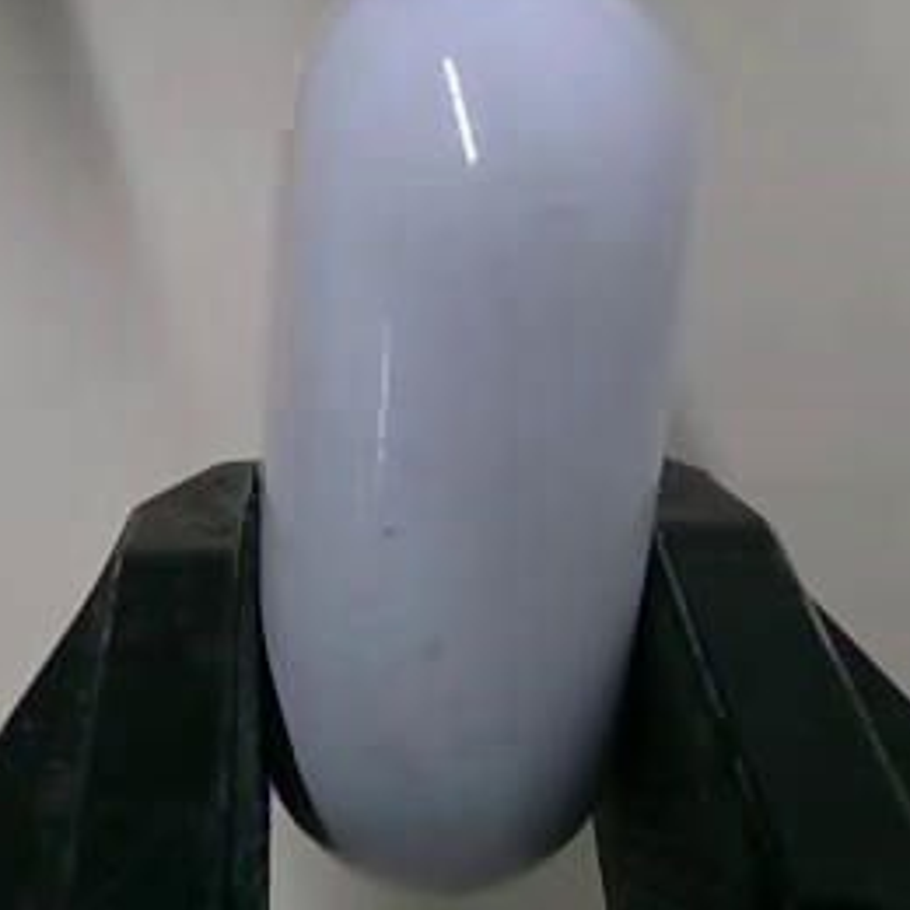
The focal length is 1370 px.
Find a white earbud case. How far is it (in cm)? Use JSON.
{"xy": [481, 390], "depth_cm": 6.5}
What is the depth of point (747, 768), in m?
0.062
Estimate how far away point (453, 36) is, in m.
0.067
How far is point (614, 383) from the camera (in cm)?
6.7
